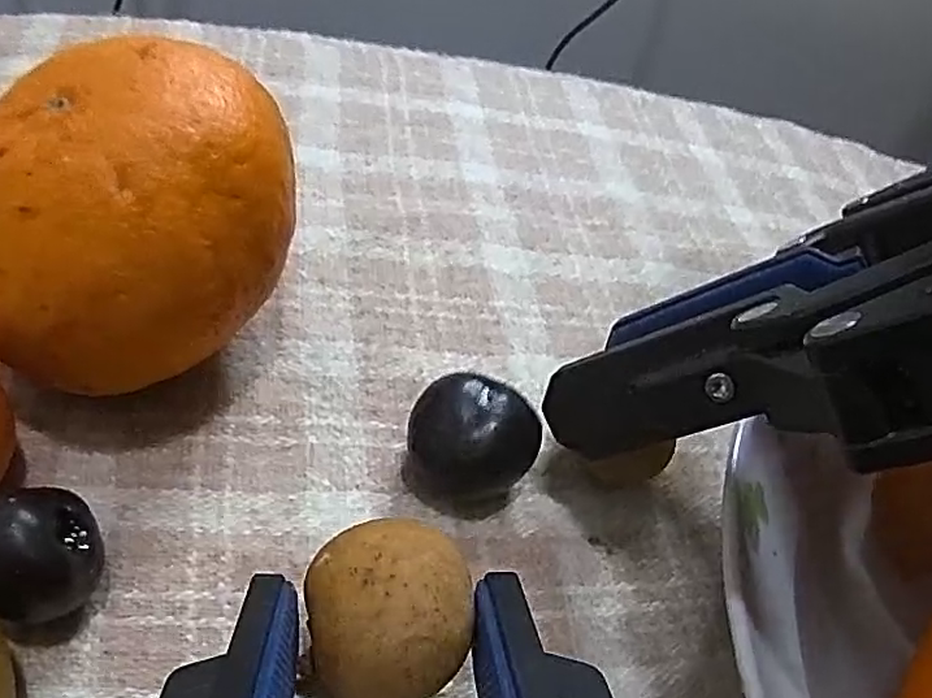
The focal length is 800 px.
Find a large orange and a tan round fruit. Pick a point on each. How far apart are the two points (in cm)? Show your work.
Large orange: pixel (122, 212), depth: about 12.1 cm
Tan round fruit: pixel (389, 614), depth: about 11.0 cm
Offset in the image plane: about 7.3 cm
Depth offset = 12.1 - 11.0 = 1.1 cm
Total distance = sqrt(offset in the image plane^2 + depth offset^2) = sqrt(7.3^2 + 1.1^2) = 7.4 cm
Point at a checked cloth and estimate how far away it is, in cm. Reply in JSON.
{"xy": [530, 152], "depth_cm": 25.0}
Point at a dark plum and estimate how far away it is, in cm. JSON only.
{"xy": [30, 554], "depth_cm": 11.2}
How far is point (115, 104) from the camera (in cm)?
12.6
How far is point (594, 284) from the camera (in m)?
0.212
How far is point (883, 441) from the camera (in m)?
0.078
